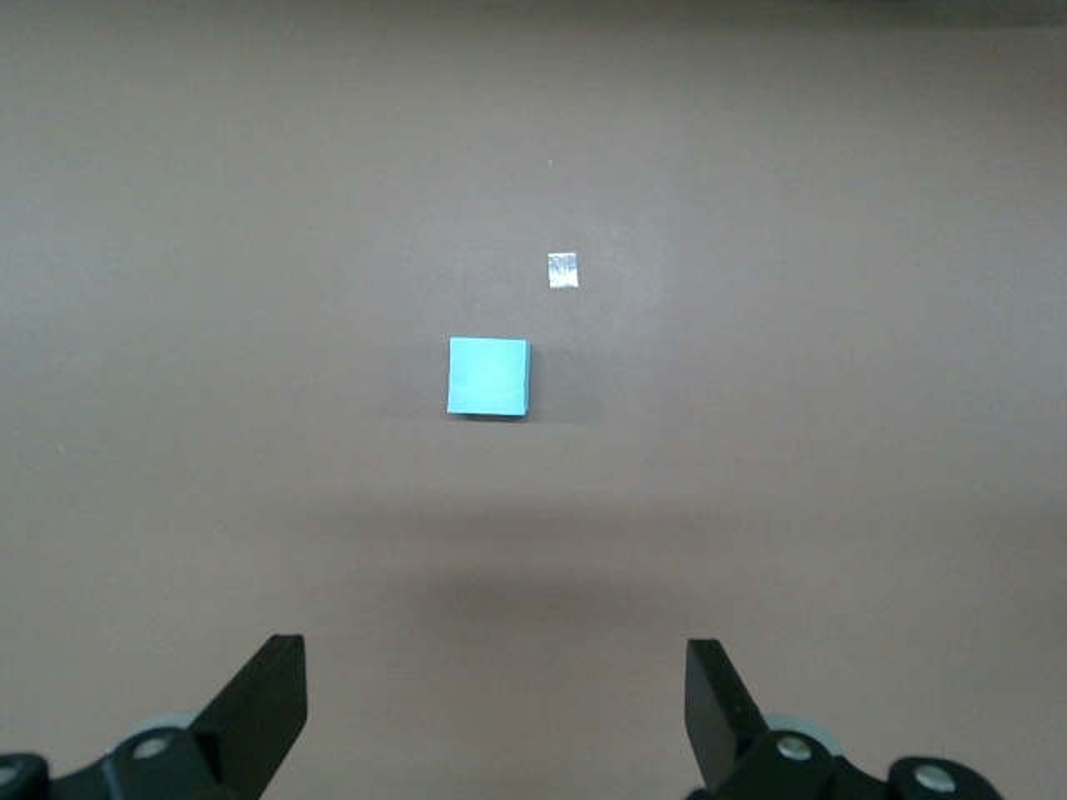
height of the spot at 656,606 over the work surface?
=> Relative to the work surface, the height of the spot at 656,606 is 0.0 cm.
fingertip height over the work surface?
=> The tool tip's height over the work surface is 41.1 cm.
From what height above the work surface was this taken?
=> The lens's height over the work surface is 57.2 cm.
